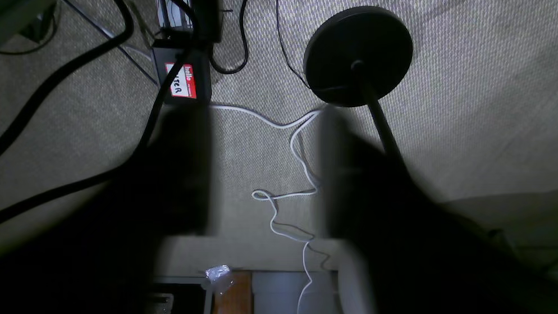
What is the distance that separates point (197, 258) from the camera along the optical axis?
1288 millimetres

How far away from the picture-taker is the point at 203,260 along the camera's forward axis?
130.7 cm

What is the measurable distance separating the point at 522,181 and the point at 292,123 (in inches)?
29.32

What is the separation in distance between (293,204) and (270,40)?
1.870ft

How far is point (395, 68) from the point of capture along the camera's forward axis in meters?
0.635

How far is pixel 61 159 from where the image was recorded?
0.815 meters

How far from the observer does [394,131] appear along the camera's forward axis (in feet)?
2.611

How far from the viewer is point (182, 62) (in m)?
0.529

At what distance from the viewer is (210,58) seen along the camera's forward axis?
623mm

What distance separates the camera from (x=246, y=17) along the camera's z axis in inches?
22.44

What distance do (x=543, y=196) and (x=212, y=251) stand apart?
1.171 m

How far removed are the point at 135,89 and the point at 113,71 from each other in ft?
0.179

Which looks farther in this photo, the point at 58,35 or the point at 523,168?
the point at 523,168

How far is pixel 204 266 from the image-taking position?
1343 millimetres

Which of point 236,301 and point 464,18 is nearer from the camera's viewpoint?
point 464,18

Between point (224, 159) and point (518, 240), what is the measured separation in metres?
1.201

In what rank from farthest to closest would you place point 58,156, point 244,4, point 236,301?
point 236,301 → point 58,156 → point 244,4

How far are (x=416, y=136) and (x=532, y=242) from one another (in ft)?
2.904

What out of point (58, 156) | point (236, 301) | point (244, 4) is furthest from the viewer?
point (236, 301)

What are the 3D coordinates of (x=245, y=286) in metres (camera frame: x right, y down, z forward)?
(-0.156, 0.593, 1.414)

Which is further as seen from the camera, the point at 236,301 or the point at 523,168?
the point at 236,301

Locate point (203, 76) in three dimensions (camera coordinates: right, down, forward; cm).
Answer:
(-14.2, -15.0, 56.5)

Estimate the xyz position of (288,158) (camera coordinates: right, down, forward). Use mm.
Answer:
(24, 3, 862)
